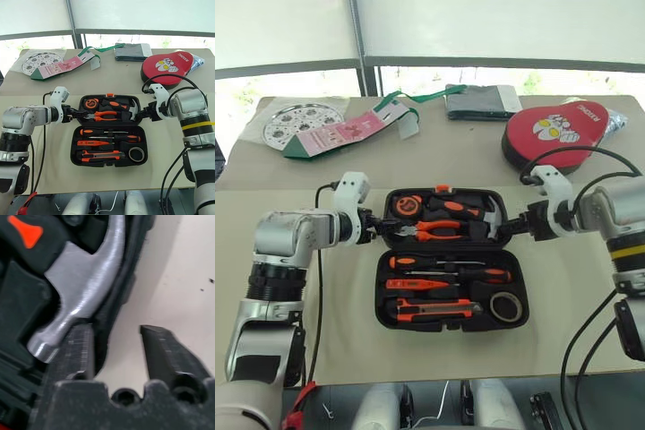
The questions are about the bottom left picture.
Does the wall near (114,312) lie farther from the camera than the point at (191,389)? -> Yes
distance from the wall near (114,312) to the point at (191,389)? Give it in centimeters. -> 5.3 cm
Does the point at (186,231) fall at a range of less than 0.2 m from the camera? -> Yes
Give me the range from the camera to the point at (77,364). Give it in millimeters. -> 67 mm
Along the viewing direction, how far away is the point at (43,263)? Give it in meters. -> 0.106 m
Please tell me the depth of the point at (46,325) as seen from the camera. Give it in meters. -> 0.107 m
